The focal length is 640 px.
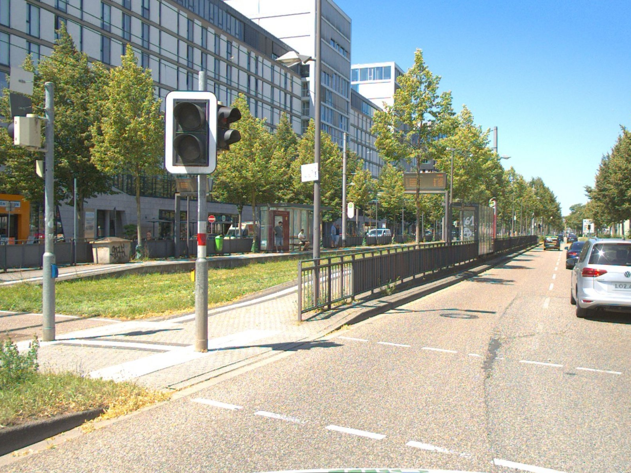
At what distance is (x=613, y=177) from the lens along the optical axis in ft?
242

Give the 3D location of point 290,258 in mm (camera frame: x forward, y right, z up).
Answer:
(32609, -1273, -1061)

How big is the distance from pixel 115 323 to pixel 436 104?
13.8 m

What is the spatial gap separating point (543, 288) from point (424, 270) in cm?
481

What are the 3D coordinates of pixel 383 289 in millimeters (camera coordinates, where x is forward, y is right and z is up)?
(15302, 1654, -1211)

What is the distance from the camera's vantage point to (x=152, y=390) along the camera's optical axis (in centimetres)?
599

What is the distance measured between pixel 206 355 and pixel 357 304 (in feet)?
18.4

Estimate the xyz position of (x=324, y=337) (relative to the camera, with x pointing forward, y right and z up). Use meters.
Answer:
(9.96, 0.14, -1.50)

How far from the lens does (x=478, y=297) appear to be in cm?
1693

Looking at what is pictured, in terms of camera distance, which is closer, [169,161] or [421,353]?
[421,353]

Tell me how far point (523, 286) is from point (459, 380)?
15.3 m

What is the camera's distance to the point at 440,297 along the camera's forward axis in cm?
1672

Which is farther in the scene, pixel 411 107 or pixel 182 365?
pixel 411 107

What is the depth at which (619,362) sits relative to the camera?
8330 mm

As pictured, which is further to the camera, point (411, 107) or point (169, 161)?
point (169, 161)

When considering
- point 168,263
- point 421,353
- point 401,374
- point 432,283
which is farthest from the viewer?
point 168,263

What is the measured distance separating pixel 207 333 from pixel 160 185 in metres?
17.8

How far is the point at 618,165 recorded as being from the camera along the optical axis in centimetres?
7371

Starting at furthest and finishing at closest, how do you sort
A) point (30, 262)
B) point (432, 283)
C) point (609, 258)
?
point (30, 262)
point (432, 283)
point (609, 258)

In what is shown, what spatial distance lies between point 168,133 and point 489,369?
2053 centimetres

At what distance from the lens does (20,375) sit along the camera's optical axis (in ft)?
18.4

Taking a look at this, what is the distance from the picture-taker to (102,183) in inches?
1575

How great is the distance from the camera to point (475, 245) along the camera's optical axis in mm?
31602
